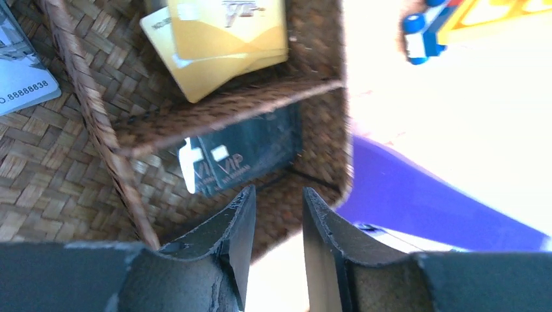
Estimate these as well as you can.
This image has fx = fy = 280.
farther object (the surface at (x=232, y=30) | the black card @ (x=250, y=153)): the black card @ (x=250, y=153)
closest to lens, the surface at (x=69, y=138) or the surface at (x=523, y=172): the surface at (x=69, y=138)
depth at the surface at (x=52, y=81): 148 millimetres
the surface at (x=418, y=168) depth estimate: 259 millimetres
